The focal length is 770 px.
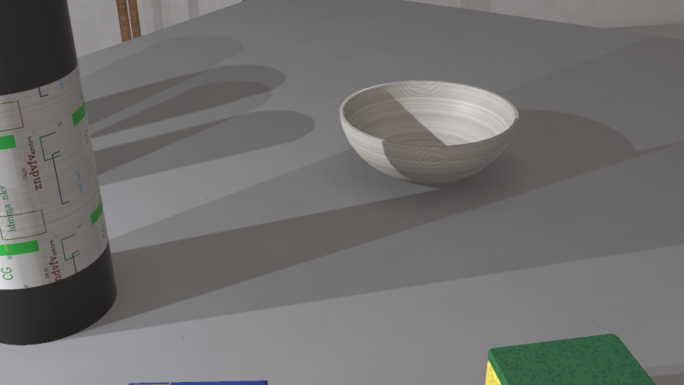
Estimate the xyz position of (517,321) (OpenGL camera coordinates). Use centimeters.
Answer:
(10.8, -7.9, -47.3)

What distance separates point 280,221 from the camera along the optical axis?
0.584m

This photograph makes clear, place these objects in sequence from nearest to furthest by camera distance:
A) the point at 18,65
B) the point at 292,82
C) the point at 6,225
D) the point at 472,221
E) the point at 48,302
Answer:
the point at 18,65 < the point at 6,225 < the point at 48,302 < the point at 472,221 < the point at 292,82

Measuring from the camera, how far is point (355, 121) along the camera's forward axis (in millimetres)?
675

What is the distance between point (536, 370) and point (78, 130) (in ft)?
0.911

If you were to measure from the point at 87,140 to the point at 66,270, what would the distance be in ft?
0.250

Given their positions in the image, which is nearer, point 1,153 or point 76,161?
point 1,153

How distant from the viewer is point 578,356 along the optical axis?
1.288ft

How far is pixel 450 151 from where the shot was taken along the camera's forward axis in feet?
1.904

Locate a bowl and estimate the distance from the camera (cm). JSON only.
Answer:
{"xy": [428, 125], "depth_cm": 70.6}

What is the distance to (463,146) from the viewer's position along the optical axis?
580 millimetres

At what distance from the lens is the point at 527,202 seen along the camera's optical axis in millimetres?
609

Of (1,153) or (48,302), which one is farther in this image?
(48,302)

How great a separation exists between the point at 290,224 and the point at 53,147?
0.681 ft

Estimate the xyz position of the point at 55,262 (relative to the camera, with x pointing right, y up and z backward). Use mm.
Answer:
(-164, -40, -440)

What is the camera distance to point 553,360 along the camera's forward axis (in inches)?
15.34

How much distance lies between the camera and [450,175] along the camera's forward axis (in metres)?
0.603

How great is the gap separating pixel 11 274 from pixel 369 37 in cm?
66.3
